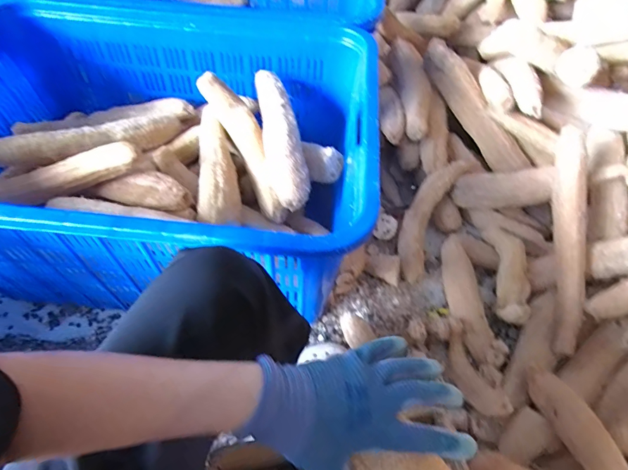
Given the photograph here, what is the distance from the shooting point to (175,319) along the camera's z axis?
403mm

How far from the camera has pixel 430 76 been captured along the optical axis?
1.02 metres

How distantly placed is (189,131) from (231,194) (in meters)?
0.25

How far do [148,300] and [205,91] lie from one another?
1.888 feet

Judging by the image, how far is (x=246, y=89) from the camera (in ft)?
3.09

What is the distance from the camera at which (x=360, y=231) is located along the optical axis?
0.54 m

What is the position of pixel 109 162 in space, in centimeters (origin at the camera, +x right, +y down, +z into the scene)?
(-36.5, -12.9, 72.3)

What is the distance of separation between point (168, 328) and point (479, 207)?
852mm

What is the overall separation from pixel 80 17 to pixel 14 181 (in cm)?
39.8

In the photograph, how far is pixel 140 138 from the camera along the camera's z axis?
0.87 metres

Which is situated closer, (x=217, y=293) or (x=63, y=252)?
(x=217, y=293)

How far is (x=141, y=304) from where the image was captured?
415 millimetres

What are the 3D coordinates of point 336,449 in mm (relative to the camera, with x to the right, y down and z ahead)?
(17, 161, 304)

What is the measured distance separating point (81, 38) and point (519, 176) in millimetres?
1001

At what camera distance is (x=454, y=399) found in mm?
345

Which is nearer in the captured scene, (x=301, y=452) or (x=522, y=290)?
(x=301, y=452)

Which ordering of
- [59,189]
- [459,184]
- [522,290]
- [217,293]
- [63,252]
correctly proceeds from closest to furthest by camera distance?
1. [217,293]
2. [63,252]
3. [59,189]
4. [522,290]
5. [459,184]

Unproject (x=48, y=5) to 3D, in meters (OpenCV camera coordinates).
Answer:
(-0.557, -0.482, 0.850)

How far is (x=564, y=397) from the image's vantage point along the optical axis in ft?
2.15

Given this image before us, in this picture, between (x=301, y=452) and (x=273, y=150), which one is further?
(x=273, y=150)

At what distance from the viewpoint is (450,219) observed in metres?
1.03

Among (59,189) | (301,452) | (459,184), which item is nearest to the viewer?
(301,452)

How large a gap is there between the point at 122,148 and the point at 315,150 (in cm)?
35.5
